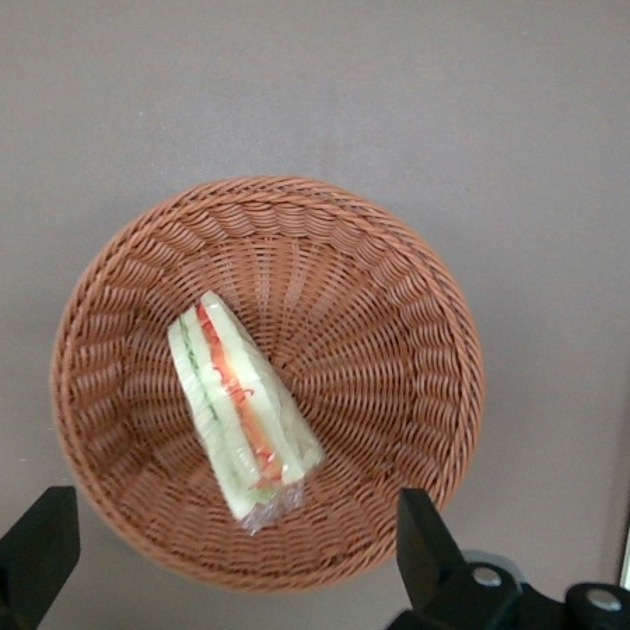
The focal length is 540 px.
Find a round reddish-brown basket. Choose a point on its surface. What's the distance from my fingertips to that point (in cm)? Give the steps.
Where the fingertips would meet: pixel (242, 496), depth ≈ 16.3 cm
Round reddish-brown basket: pixel (352, 307), depth ≈ 39.7 cm
Forward = object depth − fingertip depth = 39.7 − 16.3 = 23.4 cm
Right of the fingertips ≈ 6.3 cm
Down from the fingertips ≈ -6.3 cm
Total distance = √(forward² + right² + down²) = √(23.4² + 6.3² + (-6.3)²) = 25.0 cm
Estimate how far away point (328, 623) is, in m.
0.46
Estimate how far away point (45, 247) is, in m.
0.40
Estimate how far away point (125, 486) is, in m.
0.40
